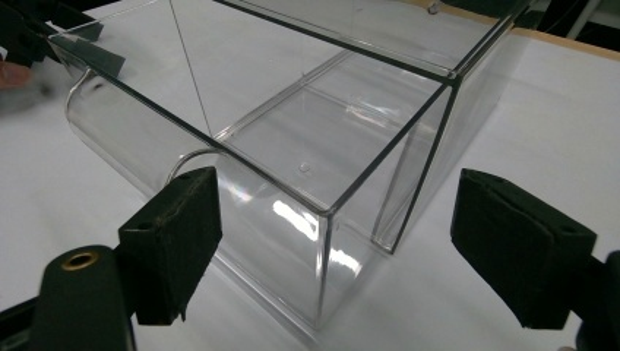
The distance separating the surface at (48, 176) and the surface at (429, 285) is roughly 10.1 inches.
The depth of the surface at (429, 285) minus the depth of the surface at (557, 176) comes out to -2.0 inches.
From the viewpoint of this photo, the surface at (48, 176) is 8.6 inches away.
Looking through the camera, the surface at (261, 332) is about 6.0 inches away.
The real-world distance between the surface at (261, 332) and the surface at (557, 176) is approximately 8.7 inches.
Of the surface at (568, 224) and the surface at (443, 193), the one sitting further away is the surface at (443, 193).
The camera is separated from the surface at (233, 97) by 8.7 inches.
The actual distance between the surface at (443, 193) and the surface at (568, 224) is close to 5.6 inches.
